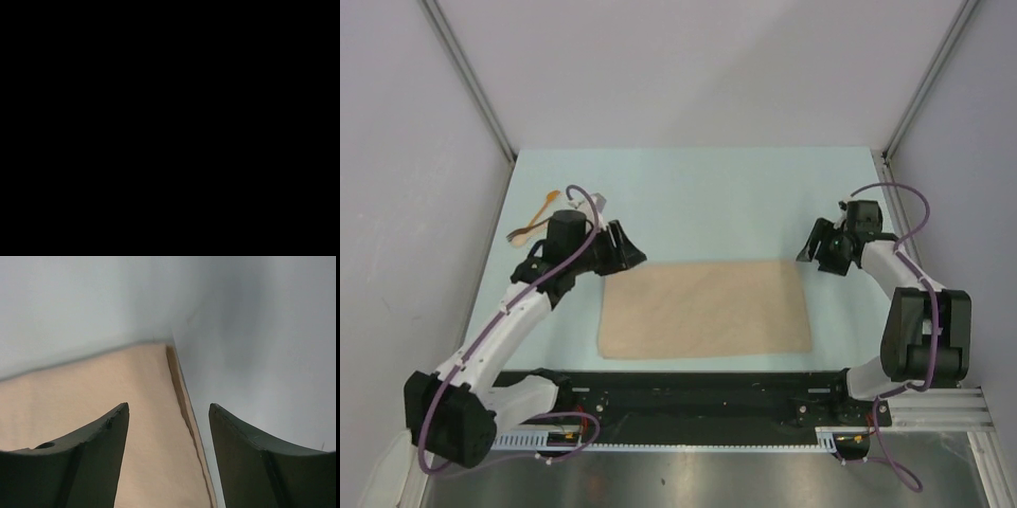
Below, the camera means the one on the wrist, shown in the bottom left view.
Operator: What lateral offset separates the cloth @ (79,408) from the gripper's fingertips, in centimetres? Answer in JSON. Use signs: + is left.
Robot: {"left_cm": 12.4}
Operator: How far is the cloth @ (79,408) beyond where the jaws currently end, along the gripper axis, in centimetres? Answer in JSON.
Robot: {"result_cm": 7.0}
